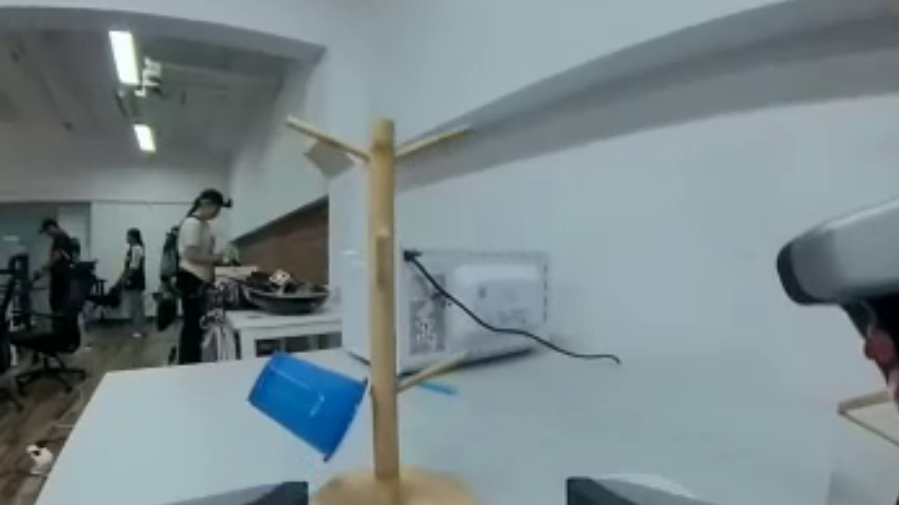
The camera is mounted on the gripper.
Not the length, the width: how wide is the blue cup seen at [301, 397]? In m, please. That'd be about 0.052 m.
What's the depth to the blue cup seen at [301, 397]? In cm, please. About 26.7 cm from the camera.
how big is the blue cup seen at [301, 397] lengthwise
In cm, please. It's 7.3 cm long.
